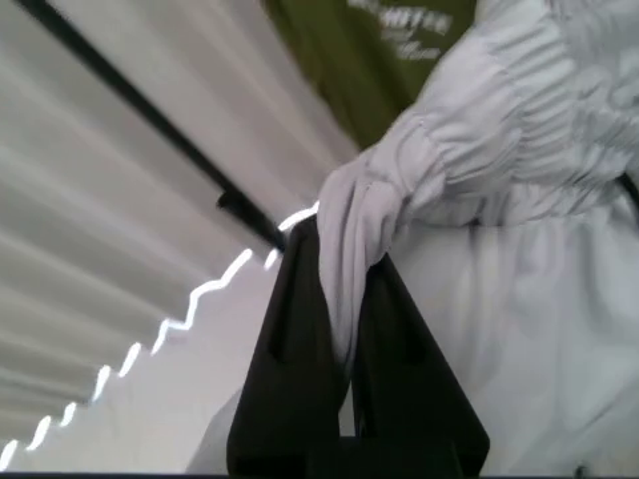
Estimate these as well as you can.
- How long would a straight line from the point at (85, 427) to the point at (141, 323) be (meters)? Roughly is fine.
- The distance is about 0.45 meters.
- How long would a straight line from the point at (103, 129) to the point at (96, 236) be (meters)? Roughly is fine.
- The distance is about 0.35 meters.
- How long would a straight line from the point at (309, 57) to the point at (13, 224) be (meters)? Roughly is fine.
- The distance is about 0.93 meters.
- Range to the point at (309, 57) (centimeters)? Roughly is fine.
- About 65 centimeters.
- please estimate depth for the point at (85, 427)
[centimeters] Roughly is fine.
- I'd say 153 centimeters.
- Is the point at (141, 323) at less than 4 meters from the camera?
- Yes
